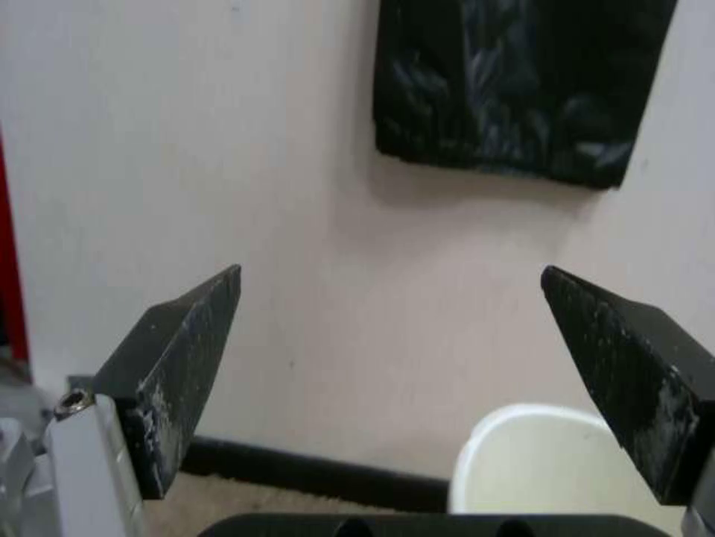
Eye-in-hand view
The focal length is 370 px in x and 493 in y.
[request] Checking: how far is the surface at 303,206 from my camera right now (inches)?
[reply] Approx. 17.5 in.
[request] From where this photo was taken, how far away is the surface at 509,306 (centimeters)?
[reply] Approx. 46.4 cm.
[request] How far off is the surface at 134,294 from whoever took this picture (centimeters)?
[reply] Approx. 48.1 cm.
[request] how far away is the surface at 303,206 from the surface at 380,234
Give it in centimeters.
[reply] Approx. 9.7 cm.
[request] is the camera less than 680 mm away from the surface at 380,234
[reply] Yes.
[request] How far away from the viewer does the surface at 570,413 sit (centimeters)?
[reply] Approx. 31.5 cm.
